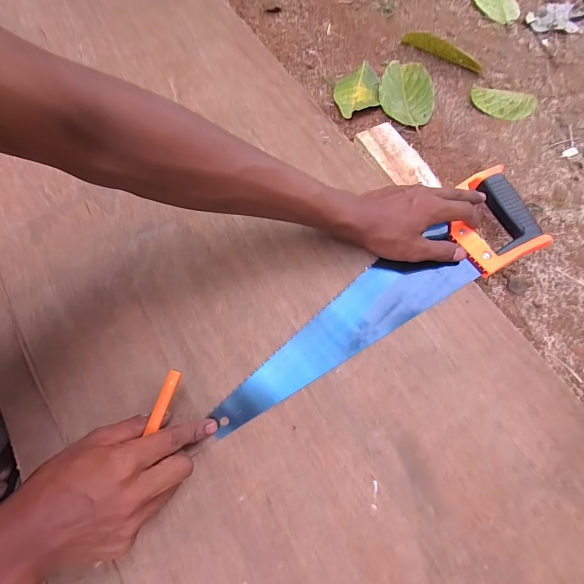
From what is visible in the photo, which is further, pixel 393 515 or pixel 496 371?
pixel 496 371

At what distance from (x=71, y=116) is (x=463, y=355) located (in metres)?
0.385

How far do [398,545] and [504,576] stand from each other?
8.7cm

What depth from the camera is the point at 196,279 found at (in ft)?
1.243

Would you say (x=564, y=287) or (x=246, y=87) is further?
(x=246, y=87)

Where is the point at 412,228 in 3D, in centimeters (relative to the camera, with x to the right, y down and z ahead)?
(12.9, -6.7, 35.6)

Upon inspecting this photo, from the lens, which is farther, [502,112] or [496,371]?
[502,112]

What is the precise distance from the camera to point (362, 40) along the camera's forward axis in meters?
0.653

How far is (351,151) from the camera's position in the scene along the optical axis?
44.9cm

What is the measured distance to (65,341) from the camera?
0.362 m

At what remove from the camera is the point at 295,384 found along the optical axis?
1.091 ft

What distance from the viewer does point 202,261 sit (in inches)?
15.15

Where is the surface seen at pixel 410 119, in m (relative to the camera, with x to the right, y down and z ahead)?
(0.193, -0.281, 0.542)

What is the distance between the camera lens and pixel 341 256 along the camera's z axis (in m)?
0.389

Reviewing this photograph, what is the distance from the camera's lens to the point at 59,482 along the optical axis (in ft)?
0.787

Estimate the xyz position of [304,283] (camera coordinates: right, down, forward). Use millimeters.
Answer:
(14, -10, 375)

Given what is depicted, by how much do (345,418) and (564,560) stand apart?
207 mm

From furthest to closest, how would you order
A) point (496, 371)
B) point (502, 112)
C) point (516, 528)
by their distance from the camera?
point (502, 112) → point (496, 371) → point (516, 528)

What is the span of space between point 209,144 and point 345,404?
0.263m

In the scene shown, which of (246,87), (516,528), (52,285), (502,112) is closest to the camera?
(516,528)

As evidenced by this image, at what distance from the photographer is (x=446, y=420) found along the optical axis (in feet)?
1.044

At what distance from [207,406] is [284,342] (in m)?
0.098

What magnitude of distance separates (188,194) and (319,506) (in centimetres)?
29.6
